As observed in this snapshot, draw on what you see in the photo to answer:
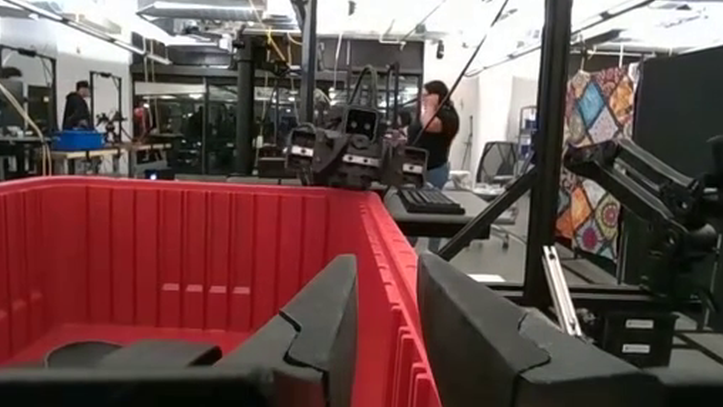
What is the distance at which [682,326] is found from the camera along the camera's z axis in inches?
41.02

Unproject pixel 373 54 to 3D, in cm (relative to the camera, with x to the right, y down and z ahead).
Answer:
(16.1, -208.4, 640.1)

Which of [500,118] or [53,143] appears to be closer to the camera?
[53,143]

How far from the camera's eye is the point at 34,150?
444.1 centimetres

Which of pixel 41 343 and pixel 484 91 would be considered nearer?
pixel 41 343

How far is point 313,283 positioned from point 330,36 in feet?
21.827

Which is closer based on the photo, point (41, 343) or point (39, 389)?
point (39, 389)

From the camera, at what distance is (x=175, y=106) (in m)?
6.382

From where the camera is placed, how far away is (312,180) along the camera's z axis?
24.35 inches

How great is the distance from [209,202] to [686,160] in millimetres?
4091

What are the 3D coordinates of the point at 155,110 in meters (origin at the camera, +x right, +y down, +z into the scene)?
(-2.916, -1.322, 6.335)

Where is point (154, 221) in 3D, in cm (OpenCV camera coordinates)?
(-28.1, 2.4, 61.1)

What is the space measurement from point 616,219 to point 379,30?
373.3 centimetres

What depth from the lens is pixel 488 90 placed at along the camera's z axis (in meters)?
6.253

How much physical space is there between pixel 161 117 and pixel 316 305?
276.16 inches

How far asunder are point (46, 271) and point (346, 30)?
615.5 centimetres

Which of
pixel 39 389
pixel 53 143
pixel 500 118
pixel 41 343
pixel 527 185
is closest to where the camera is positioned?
pixel 39 389

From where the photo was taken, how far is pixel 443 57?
20.937 feet

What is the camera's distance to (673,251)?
835 mm

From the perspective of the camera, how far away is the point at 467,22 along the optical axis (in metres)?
6.291

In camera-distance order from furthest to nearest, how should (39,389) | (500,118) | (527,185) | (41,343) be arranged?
(500,118) > (527,185) > (41,343) > (39,389)

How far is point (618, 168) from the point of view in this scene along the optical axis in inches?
40.90

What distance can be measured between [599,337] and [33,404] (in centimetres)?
94.7
